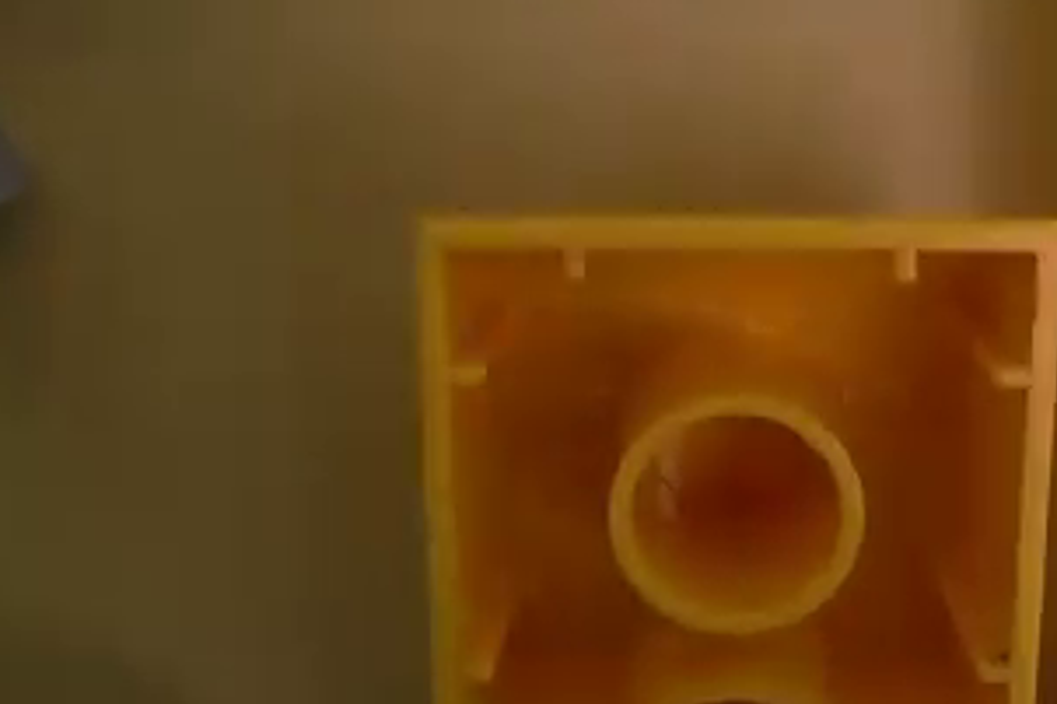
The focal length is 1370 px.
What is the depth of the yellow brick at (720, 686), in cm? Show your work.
Physical size ≈ 3.2 cm
Edge pixels: (435, 686), (1034, 686)
Apparent size = 1034 - 435 = 599 px
Distance = focal length · physical size / apparent size = 1370 · 3.2 / 599 = 7.3 cm
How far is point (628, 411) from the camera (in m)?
0.077
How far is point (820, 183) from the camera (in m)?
0.094
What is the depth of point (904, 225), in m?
0.071
